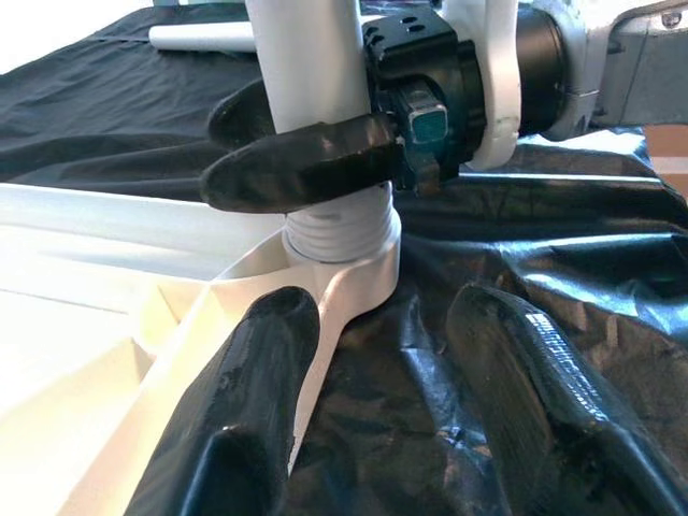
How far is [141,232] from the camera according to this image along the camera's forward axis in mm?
216

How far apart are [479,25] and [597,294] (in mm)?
126

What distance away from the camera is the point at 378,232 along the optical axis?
178 millimetres

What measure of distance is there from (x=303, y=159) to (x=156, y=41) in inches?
18.05

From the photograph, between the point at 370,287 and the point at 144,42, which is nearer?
the point at 370,287

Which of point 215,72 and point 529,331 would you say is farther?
point 215,72

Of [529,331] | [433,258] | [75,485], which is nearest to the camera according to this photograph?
[529,331]

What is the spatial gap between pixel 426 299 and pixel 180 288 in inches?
4.26

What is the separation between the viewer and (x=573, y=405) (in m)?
0.059

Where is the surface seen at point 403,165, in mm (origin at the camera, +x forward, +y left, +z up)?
(137, -17, 30)

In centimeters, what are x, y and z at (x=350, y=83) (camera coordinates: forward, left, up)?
(13.8, 0.0, 5.6)

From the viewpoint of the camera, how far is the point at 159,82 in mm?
420

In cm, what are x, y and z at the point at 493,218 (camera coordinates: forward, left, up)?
(23.7, -7.8, 2.2)

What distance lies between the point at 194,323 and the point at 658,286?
194 millimetres

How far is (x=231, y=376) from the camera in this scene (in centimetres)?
6.7

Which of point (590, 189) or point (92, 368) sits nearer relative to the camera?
point (92, 368)

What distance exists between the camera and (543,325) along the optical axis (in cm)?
7.4

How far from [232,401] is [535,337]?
1.91 inches

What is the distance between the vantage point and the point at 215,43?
0.445 m

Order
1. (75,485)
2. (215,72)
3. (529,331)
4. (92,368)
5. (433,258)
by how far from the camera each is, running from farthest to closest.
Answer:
(215,72) > (433,258) > (92,368) > (75,485) > (529,331)

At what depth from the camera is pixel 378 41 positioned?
13.7 centimetres

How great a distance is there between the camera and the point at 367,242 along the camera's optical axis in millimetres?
176

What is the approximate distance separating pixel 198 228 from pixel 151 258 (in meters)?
0.034
